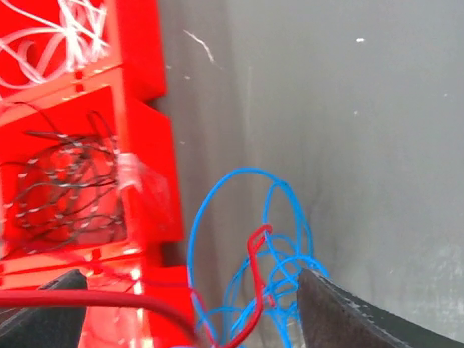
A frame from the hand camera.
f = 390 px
axial distance tip to the red divided bin @ 132,37 - 7.5 in
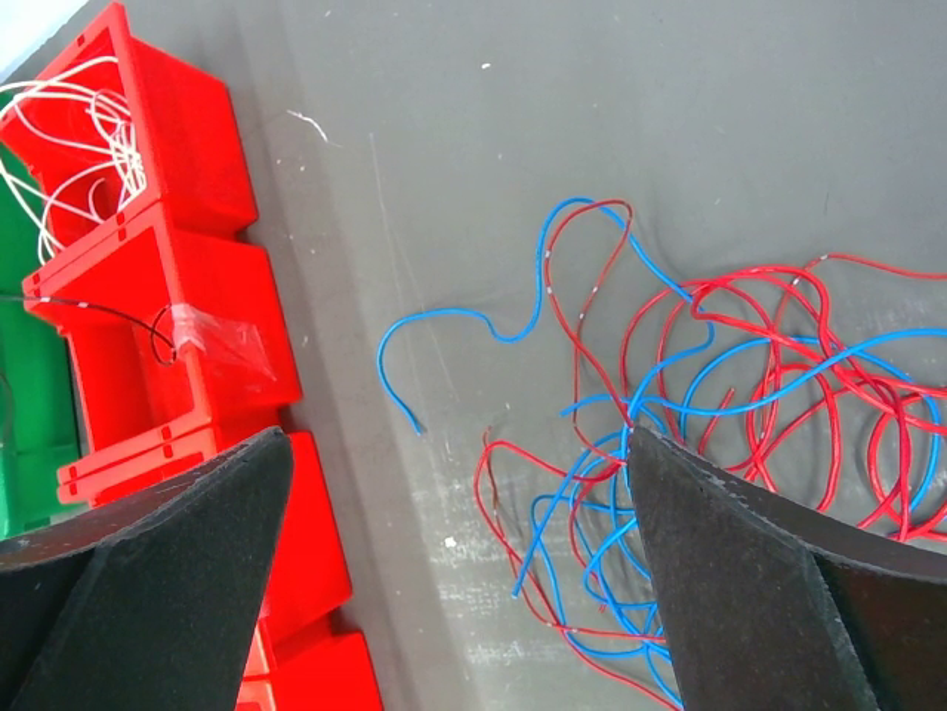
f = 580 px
axial distance tip to the red divided bin @ 188,147 - 9.2 in
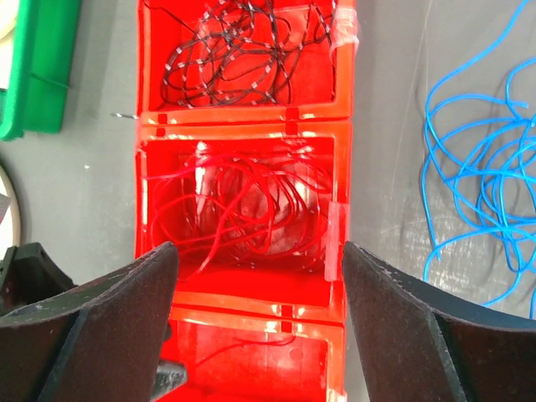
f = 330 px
axial distance tip to the red divided bin @ 276,268 - 2.2 in
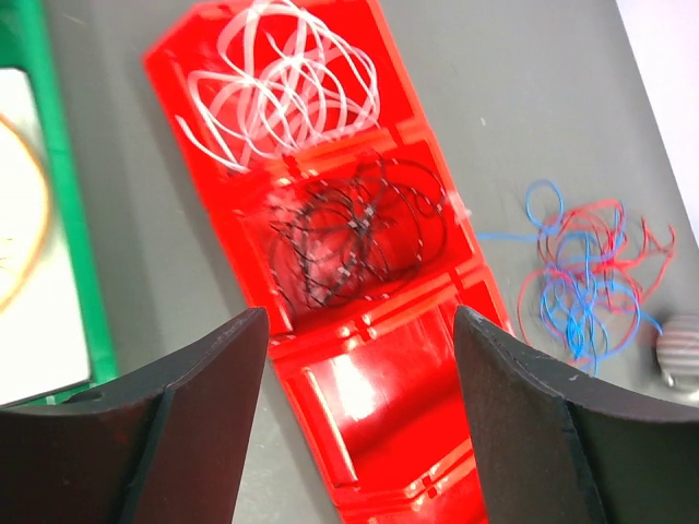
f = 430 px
axial distance tip to the red divided bin @ 365,366 - 3.5 in
